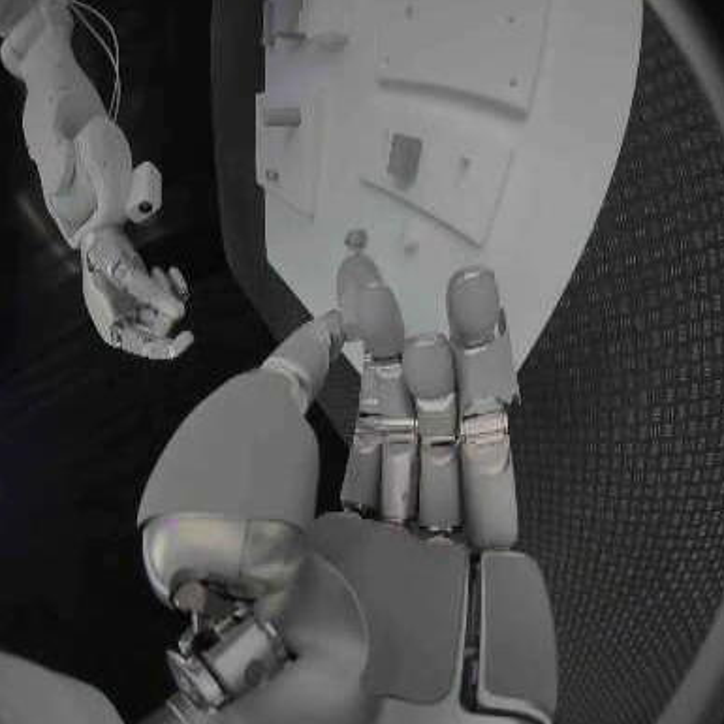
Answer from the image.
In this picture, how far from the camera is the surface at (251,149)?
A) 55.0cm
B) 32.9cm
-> B)
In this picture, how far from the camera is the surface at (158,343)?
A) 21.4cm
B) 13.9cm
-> A)
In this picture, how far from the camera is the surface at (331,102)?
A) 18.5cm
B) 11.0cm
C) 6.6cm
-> A)
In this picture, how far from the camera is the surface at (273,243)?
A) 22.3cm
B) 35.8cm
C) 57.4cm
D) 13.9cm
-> B)
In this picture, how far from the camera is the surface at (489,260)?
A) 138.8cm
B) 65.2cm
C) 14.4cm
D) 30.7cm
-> C)
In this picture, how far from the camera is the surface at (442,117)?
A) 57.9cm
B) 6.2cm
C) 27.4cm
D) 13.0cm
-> D)
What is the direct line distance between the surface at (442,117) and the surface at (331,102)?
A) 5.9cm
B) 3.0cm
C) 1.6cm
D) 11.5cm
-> D)
